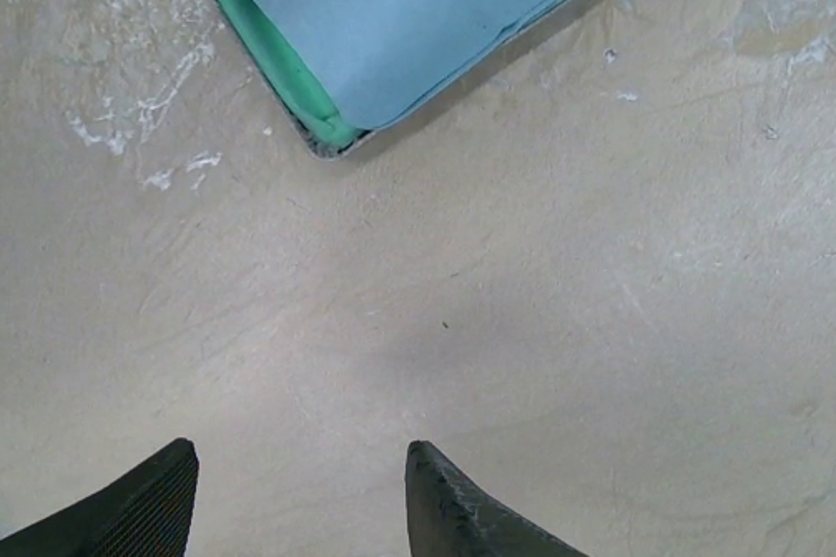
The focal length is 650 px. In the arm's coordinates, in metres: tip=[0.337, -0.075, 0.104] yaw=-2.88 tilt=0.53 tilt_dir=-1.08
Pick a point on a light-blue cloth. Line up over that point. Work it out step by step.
Light-blue cloth: pixel (386, 20)
Going straight down, the gripper lands at: (343, 339)
Offset right in the picture ≈ 0.013 m
Offset up in the picture ≈ 0.102 m
Picture right, in the arm's axes = (cos(yaw), sin(yaw)) = (cos(-2.88), sin(-2.88)) = (-0.966, -0.259)
Picture up, in the arm's axes = (-sin(yaw), cos(yaw)) = (0.259, -0.966)
Move = offset right · picture right + offset up · picture up = 0.013 · (-0.966, -0.259) + 0.102 · (0.259, -0.966) = (0.014, -0.102) m
New position = tip + move = (0.337, -0.075) + (0.014, -0.102) = (0.351, -0.177) m
Distance to move = √(0.014² + (-0.102)²) = 0.103 m
Lined up before the move (within 0.02 m)? 0.103 ≥ 0.02, so no
